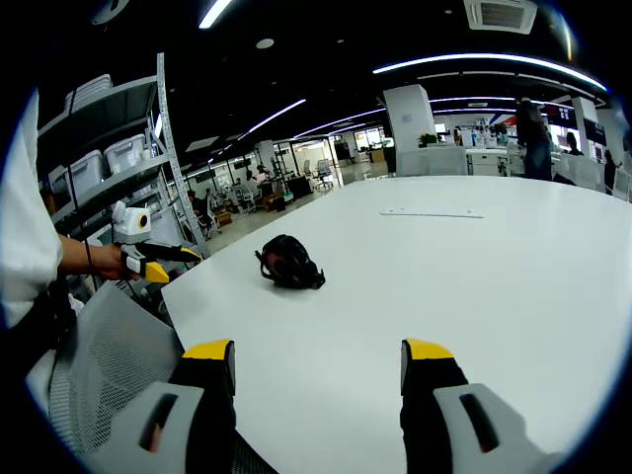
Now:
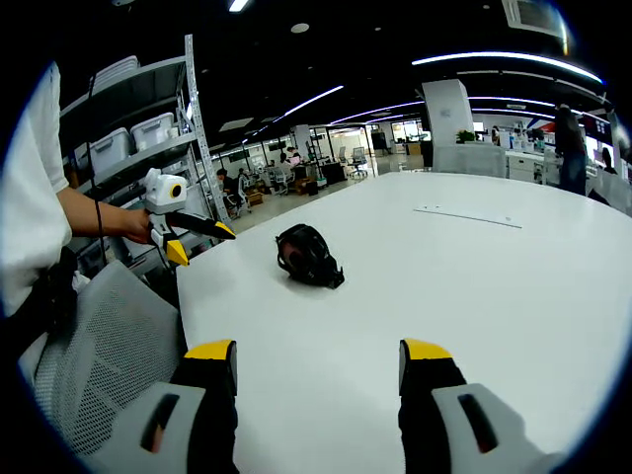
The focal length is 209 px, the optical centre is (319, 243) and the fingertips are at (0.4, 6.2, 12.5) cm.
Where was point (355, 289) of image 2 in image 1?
[337, 291]
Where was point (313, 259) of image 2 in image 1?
[296, 264]
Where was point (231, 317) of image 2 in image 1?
[226, 324]
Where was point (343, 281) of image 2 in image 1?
[324, 282]
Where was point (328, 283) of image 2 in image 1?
[312, 284]
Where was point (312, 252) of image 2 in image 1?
[295, 258]
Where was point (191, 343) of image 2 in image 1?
[188, 344]
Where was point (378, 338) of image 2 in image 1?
[368, 337]
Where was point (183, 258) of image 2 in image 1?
[165, 277]
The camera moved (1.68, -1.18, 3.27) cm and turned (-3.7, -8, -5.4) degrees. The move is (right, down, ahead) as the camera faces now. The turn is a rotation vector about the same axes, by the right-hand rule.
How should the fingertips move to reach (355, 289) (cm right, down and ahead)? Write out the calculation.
In image 1: (337, 291)
Lens distortion: small
Corrected for the turn = (337, 291) rotated by (3.7, 8, 5.4) degrees = (362, 281)
Disparity in y = 281 - 289 = -8 px, too small to triangulate
Depth ~ 28.4 cm
Right of the camera ~ 4.9 cm
Down from the camera ~ 6.5 cm
Offset = (right, down, depth) - fingertips = (4.9, 6.5, 28.4) - (0.4, 6.2, 12.5) = (4.5, 0.3, 15.9) cm
If I closed now, would that point be between the fingertips? no
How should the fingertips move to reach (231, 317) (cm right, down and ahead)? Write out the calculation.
In image 1: (226, 324)
Lens distortion: too large to triangulate
Depth ~ 28.1 cm
Right of the camera ~ -13.2 cm
Down from the camera ~ 11.2 cm
Offset = (right, down, depth) - fingertips = (-13.2, 11.2, 28.1) - (0.4, 6.2, 12.5) = (-13.6, 5.0, 15.6) cm
If I closed now, would that point be between the fingertips? no
